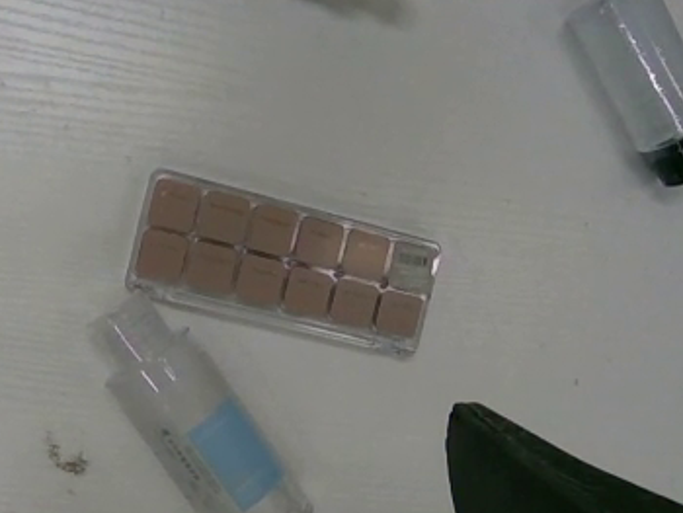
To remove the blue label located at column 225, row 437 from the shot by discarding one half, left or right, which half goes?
left
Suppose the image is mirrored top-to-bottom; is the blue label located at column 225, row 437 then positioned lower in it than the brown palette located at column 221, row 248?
no
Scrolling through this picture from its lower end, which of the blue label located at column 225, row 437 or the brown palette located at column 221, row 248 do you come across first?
the blue label
